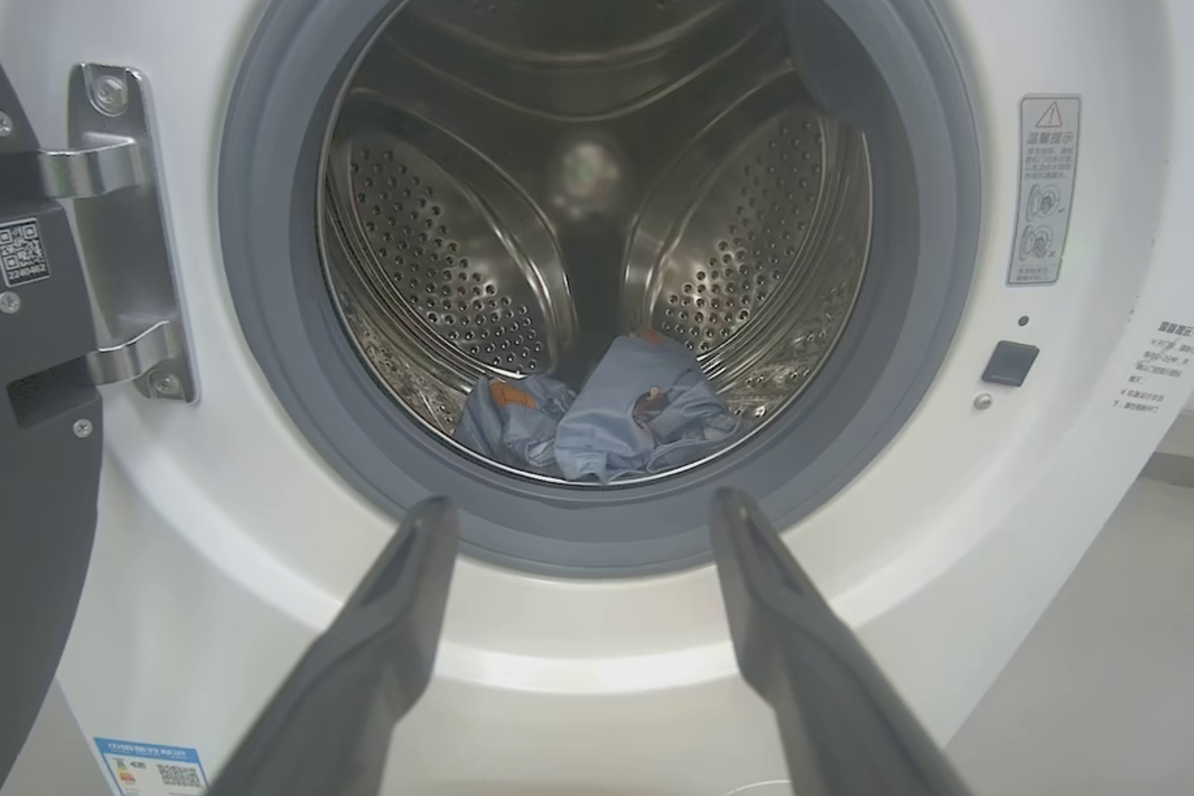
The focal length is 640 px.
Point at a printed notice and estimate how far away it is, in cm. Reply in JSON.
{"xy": [1050, 115], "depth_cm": 25.7}
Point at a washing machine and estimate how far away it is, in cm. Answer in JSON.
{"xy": [922, 171], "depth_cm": 26.4}
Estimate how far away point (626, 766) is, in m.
0.45
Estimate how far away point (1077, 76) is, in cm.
24.9
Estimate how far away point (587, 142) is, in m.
0.58
